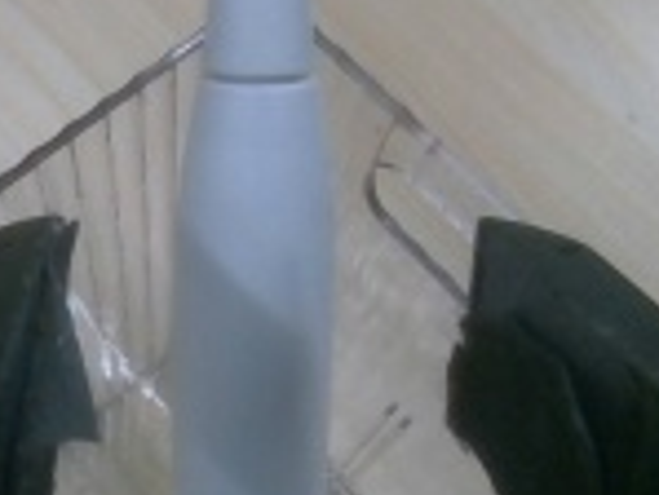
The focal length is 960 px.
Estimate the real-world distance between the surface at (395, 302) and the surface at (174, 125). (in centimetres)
4.8 centimetres.
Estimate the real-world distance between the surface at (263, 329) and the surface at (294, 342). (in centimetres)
0.5 centimetres.
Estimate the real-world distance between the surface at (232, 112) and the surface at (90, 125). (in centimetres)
2.4 centimetres.
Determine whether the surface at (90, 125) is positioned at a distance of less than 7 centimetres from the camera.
No.
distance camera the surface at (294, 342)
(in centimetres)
13.2 centimetres.
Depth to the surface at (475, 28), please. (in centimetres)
29.1 centimetres.
